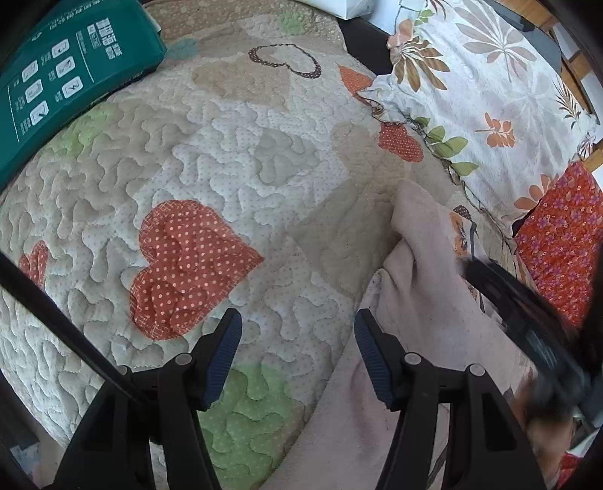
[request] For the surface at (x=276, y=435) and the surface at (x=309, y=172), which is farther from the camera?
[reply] The surface at (x=309, y=172), I'd say.
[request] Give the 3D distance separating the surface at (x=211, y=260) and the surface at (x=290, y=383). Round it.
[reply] They're about 9cm apart.
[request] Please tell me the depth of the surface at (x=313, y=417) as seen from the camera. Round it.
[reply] Somewhere near 13cm.
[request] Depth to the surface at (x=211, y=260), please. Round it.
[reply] Looks like 14cm.
